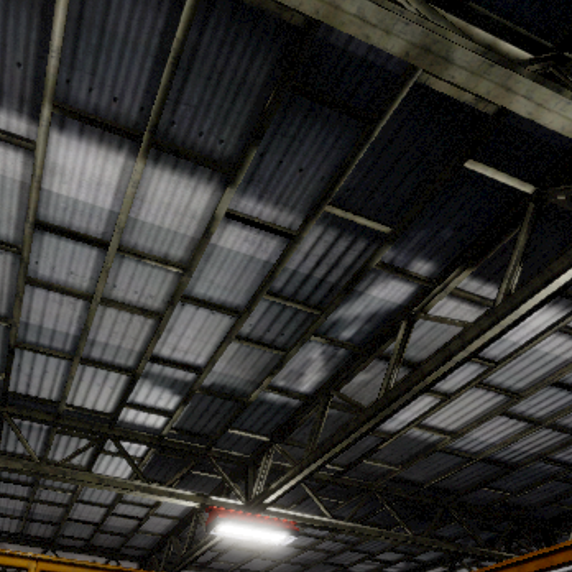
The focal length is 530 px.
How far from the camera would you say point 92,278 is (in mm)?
6390

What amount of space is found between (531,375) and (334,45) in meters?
5.89

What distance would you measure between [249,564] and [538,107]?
1497 centimetres

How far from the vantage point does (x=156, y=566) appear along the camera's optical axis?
13318 millimetres

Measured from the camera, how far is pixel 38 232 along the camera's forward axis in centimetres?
583

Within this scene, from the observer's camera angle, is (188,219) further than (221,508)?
No

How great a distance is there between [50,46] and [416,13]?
283 centimetres

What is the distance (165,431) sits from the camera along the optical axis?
902 centimetres

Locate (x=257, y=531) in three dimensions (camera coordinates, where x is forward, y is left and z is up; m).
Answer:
(8.94, 0.50, -4.41)

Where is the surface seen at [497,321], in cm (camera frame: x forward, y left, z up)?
(578, -206, -41)

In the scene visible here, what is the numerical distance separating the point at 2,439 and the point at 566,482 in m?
11.2

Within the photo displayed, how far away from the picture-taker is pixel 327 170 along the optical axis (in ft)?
18.6

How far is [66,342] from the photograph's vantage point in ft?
23.7

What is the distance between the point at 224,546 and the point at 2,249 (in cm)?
1135

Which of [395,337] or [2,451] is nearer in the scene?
[395,337]

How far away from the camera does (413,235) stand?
6.37 m

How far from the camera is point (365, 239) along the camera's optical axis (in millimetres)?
6340

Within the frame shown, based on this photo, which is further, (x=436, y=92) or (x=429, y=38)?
(x=436, y=92)

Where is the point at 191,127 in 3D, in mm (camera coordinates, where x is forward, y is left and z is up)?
(5184, 929, 1460)

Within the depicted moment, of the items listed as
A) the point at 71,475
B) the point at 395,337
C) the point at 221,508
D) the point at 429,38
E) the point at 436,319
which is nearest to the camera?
the point at 429,38

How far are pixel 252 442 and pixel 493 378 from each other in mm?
4134

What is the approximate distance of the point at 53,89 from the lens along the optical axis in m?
4.71

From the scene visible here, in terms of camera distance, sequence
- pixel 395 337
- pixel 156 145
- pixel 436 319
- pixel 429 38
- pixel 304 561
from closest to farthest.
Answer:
pixel 429 38 → pixel 156 145 → pixel 436 319 → pixel 395 337 → pixel 304 561
